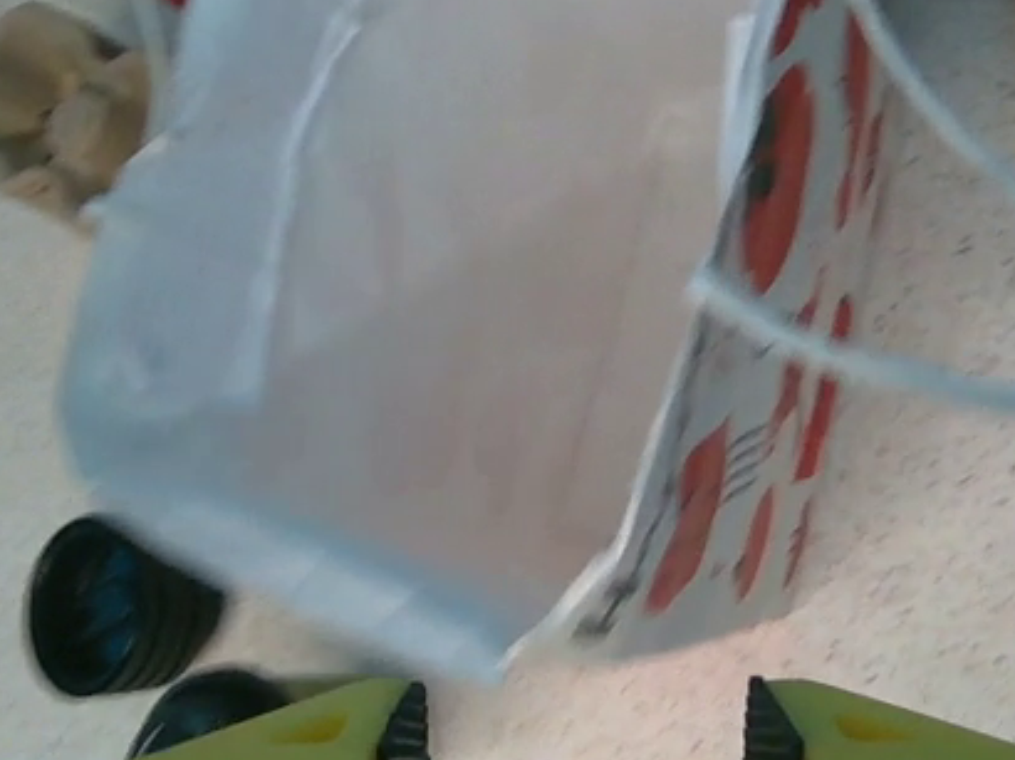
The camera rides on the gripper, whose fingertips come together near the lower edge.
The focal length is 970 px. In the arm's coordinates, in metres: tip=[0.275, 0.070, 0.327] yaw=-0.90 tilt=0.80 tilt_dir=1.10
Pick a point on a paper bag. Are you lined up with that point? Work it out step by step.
Paper bag: pixel (469, 209)
Where the gripper would land, going straight down: (902, 640)
Offset right in the picture ≈ -0.120 m
Offset up in the picture ≈ 0.149 m
Picture right, in the arm's axes = (cos(yaw), sin(yaw)) = (cos(-0.90), sin(-0.90)) = (0.622, -0.783)
Picture up, in the arm's axes = (-sin(yaw), cos(yaw)) = (0.783, 0.622)
Move = offset right · picture right + offset up · picture up = -0.120 · (0.622, -0.783) + 0.149 · (0.783, 0.622) = (0.042, 0.187) m
Target = tip + move = (0.275, 0.070) + (0.042, 0.187) = (0.317, 0.257) m
Distance to move = √(0.042² + 0.187²) = 0.192 m
Lined up (within 0.02 m)? 0.192 ≥ 0.02, so no
